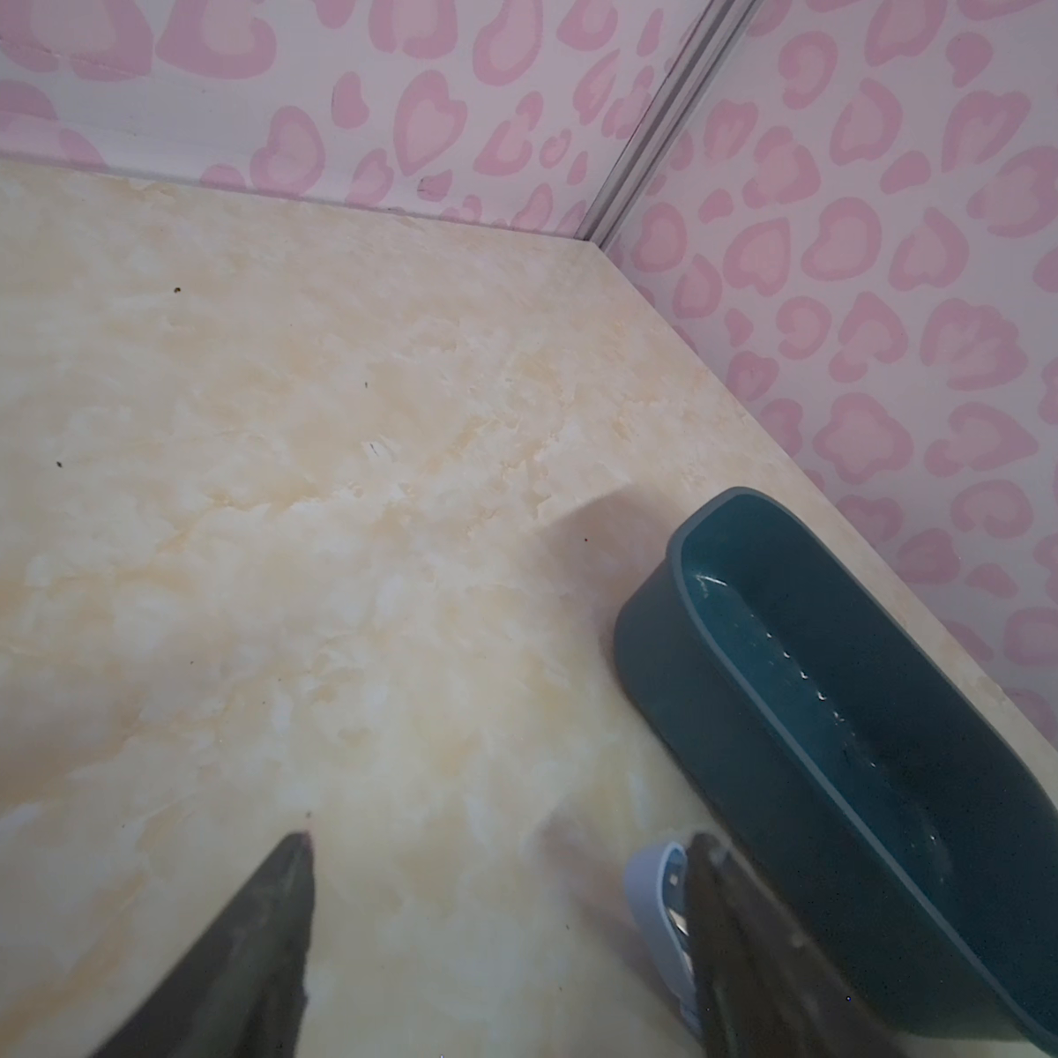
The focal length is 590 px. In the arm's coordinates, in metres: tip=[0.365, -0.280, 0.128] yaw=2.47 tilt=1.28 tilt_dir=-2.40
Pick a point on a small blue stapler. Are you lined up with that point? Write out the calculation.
Small blue stapler: pixel (653, 880)
Going straight down, the gripper lands at: (291, 994)
Offset right in the picture ≈ 0.103 m
Offset up in the picture ≈ 0.030 m
Picture right, in the arm's axes = (cos(yaw), sin(yaw)) = (cos(2.47), sin(2.47)) = (-0.783, 0.622)
Picture up, in the arm's axes = (-sin(yaw), cos(yaw)) = (-0.622, -0.783)
Move = offset right * picture right + offset up * picture up = 0.103 * (-0.783, 0.622) + 0.030 * (-0.622, -0.783) = (-0.099, 0.041) m
Target = tip + move = (0.365, -0.280) + (-0.099, 0.041) = (0.266, -0.239) m
Distance to move = sqrt((-0.099)^2 + 0.041^2) = 0.107 m
Lined up (within 0.02 m)? 0.107 >= 0.02, so no
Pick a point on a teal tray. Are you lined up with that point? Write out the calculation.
Teal tray: pixel (677, 642)
Going straight down, the gripper lands at: (291, 994)
Offset right in the picture ≈ 0.131 m
Offset up in the picture ≈ 0.121 m
Picture right, in the arm's axes = (cos(yaw), sin(yaw)) = (cos(2.47), sin(2.47)) = (-0.783, 0.622)
Picture up, in the arm's axes = (-sin(yaw), cos(yaw)) = (-0.622, -0.783)
Move = offset right * picture right + offset up * picture up = 0.131 * (-0.783, 0.622) + 0.121 * (-0.622, -0.783) = (-0.178, -0.013) m
Target = tip + move = (0.365, -0.280) + (-0.178, -0.013) = (0.187, -0.293) m
Distance to move = sqrt((-0.178)^2 + (-0.013)^2) = 0.178 m
Lined up (within 0.02 m)? 0.178 >= 0.02, so no
